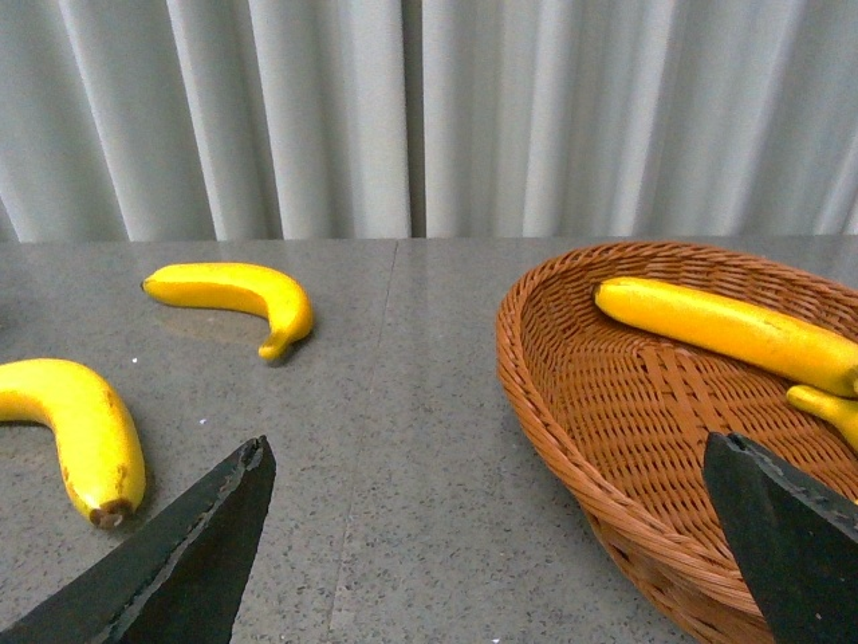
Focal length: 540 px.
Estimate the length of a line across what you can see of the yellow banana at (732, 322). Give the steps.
Physical span ≈ 3.8 cm
Edge pixels: (722, 353), (740, 301)
Span in the image = sqrt((740 - 722)^2 + (353 - 301)^2) = 55 px
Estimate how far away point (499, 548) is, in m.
0.26
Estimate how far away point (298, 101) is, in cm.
58.1
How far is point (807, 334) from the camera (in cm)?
33.4
